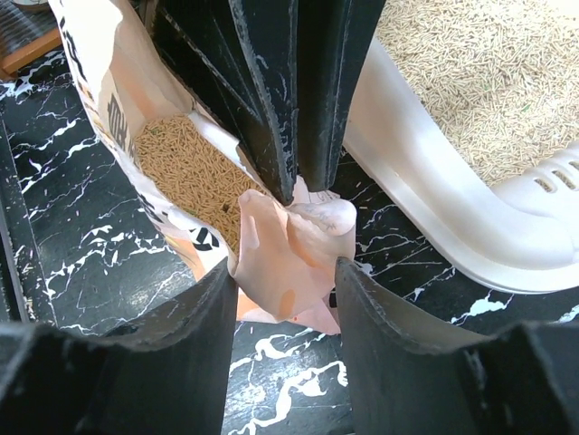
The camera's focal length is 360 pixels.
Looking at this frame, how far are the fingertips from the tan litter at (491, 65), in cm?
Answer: 29.0 cm
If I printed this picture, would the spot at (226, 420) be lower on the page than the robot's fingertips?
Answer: yes
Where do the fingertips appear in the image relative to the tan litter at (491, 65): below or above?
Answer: below
